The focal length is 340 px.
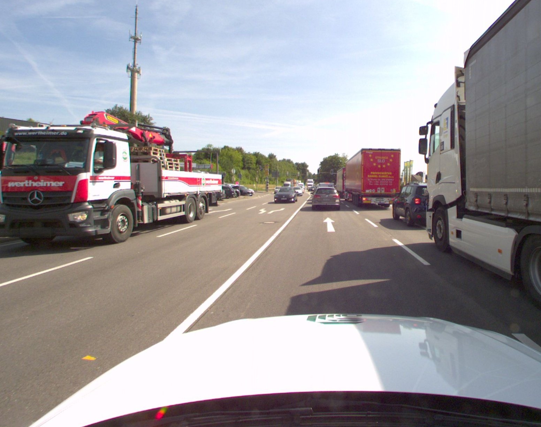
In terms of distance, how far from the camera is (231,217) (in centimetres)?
1714

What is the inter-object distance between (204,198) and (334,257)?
10.7m

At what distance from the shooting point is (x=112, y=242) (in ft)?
34.8

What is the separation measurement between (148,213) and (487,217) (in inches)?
388

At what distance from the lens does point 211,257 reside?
7792 mm

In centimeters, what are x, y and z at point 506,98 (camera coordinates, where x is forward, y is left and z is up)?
(414, -330, 159)

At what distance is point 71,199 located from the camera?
1001cm

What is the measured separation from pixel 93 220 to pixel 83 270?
312cm

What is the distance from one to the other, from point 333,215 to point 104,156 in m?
9.98

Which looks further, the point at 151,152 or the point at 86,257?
the point at 151,152

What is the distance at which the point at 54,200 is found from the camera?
32.8ft

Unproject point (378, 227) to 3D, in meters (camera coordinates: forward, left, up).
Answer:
(11.76, -3.91, -0.50)

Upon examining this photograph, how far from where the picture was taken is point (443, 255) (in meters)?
6.80

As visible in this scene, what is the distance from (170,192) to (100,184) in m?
3.54

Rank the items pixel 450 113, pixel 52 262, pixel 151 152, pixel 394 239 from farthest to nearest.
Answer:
1. pixel 151 152
2. pixel 394 239
3. pixel 52 262
4. pixel 450 113

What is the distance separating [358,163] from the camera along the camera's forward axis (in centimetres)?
2308

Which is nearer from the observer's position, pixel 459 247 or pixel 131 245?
pixel 459 247

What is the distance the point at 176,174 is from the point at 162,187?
0.66m

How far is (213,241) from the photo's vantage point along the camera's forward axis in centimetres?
1005

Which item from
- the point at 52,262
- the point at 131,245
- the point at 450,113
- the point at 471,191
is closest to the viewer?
the point at 471,191

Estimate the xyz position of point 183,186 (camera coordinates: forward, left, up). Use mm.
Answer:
(14129, 3312, 1100)

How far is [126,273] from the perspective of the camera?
6759mm

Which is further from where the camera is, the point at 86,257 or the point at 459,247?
the point at 86,257
